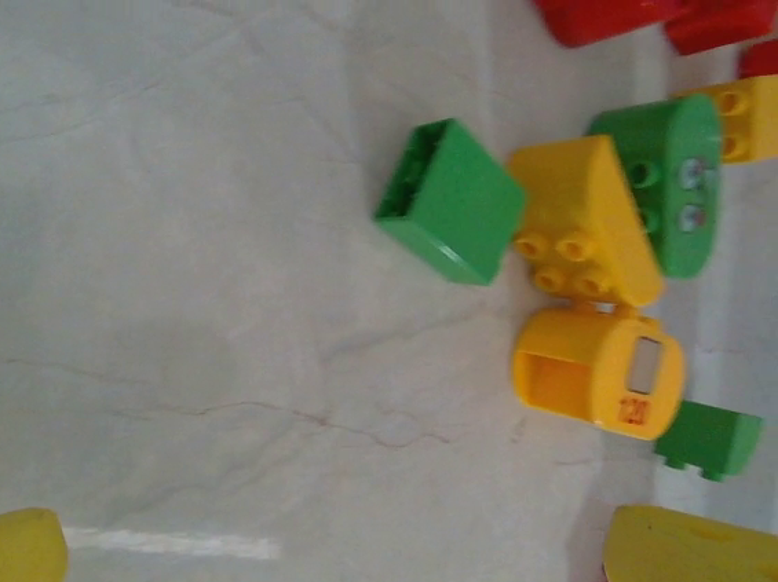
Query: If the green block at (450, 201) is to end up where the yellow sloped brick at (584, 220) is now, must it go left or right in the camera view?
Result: right
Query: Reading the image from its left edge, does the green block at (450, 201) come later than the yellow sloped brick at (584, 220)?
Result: no
